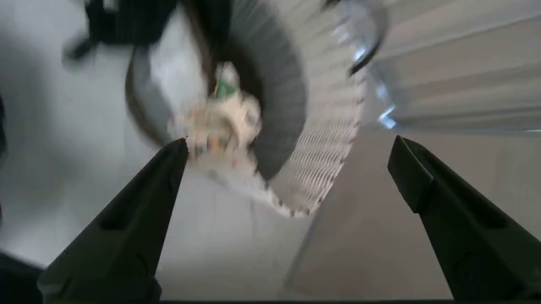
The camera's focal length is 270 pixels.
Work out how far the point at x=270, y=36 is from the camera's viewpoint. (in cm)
62 cm

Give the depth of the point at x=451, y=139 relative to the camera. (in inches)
40 in

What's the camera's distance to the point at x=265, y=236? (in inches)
38 in

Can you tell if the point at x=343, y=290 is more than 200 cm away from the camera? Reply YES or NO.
NO

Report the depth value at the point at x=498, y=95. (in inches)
42 in

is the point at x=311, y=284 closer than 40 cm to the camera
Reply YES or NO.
NO

